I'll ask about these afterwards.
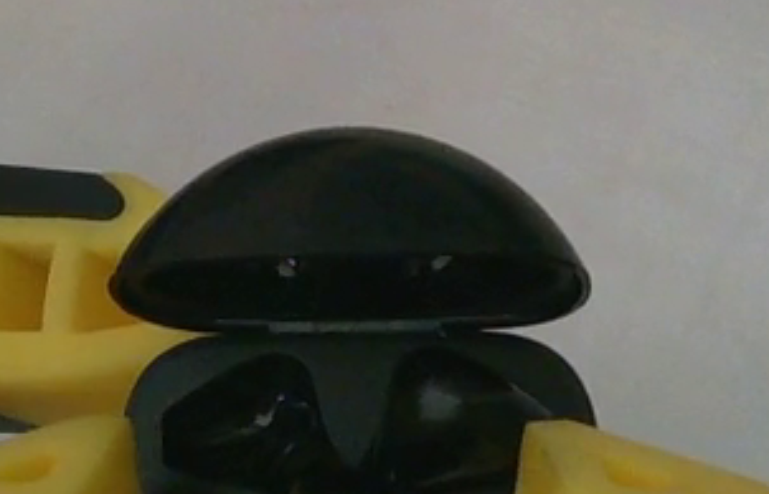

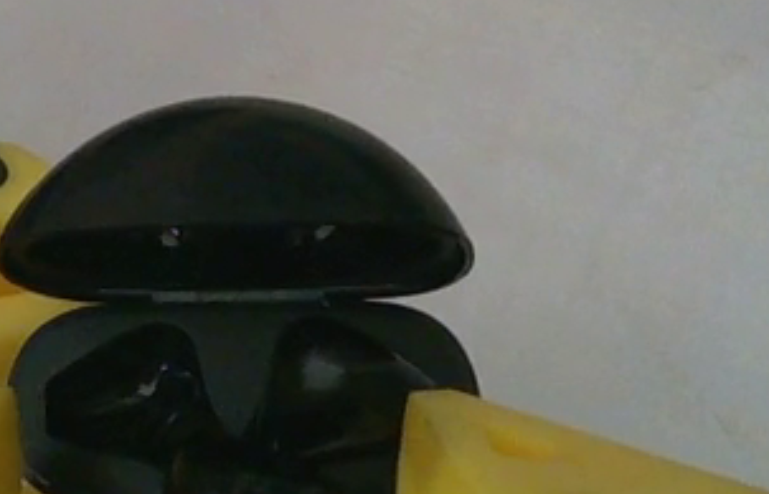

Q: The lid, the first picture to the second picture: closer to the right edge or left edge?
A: left edge
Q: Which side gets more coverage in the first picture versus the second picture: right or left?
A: left
